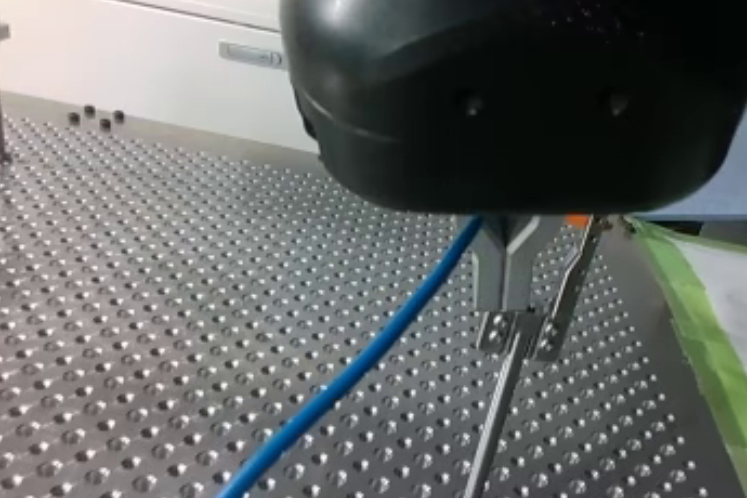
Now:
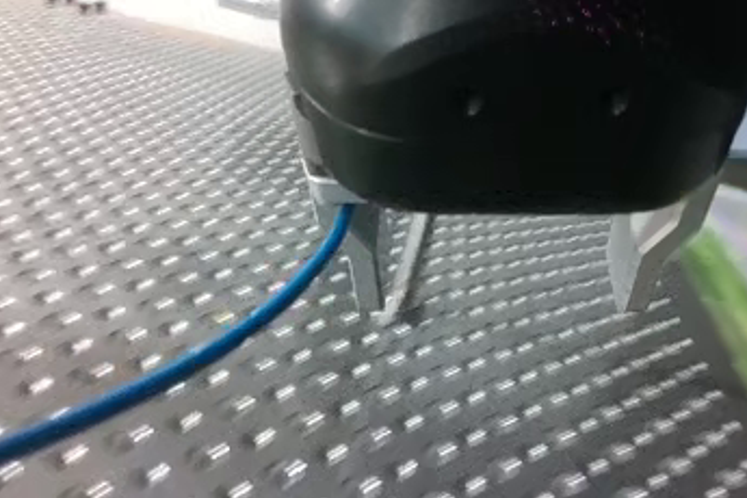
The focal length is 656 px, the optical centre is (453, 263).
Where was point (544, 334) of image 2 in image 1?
out of view
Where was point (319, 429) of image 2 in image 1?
out of view
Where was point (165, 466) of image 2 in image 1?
out of view
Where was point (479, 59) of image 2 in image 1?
on the gripper
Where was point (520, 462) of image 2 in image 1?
out of view
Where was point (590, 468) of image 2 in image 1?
out of view
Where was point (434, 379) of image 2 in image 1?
out of view
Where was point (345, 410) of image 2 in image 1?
out of view
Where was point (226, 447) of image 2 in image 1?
out of view
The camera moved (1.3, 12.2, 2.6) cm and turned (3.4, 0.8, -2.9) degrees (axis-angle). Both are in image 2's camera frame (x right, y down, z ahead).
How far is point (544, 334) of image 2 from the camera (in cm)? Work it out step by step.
In image 1: out of view, so can't triangulate
Depth by eye ~ 27.2 cm
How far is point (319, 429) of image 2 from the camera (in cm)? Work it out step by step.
In image 1: out of view, so can't triangulate
Depth by eye ~ 18.7 cm
